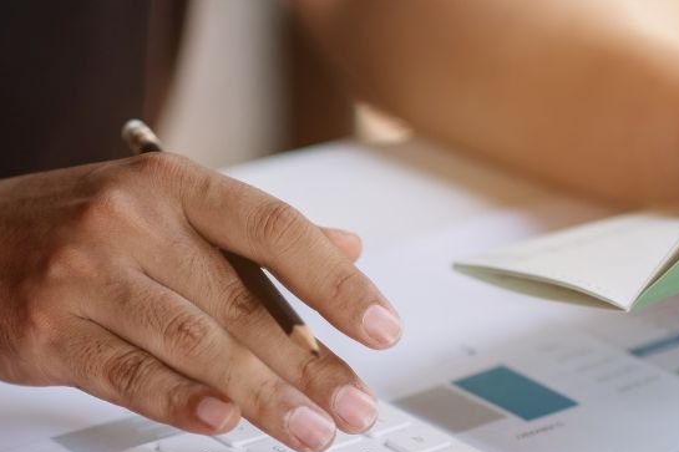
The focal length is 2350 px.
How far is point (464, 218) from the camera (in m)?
1.01
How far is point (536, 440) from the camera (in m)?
0.80
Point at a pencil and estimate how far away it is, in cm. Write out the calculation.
Position in the image: (238, 262)
Endpoints: (126, 122), (318, 354)
Apparent span = sqrt((318 - 126)^2 + (354 - 122)^2) = 301 px
Physical span: about 10.1 cm
Distance from the camera = focal length * physical span / apparent span = 2350 * 10.1 / 301 = 78.9 cm
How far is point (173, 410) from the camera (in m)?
0.76
